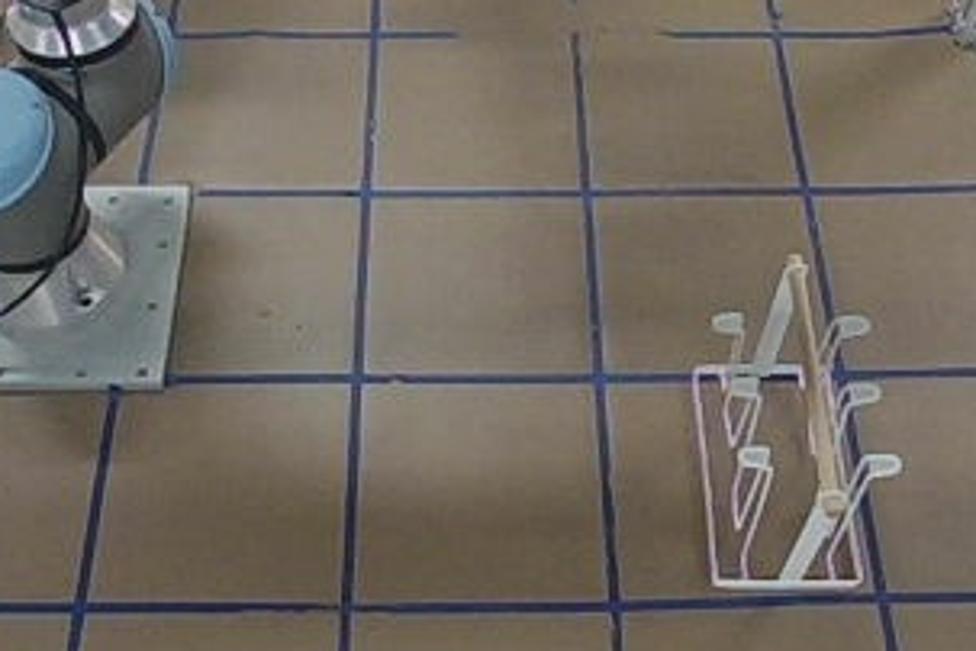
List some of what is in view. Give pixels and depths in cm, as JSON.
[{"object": "white wire cup rack", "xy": [781, 488], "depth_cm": 111.6}]
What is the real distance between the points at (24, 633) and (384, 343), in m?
0.435
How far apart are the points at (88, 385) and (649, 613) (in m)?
0.590
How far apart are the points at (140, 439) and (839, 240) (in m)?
0.750
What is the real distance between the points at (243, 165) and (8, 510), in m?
0.459
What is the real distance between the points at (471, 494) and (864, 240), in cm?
51.5
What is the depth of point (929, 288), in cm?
122.9
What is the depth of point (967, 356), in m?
1.188
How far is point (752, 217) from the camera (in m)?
1.280
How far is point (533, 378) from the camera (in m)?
1.182
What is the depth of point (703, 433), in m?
1.144
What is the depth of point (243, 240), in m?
1.270
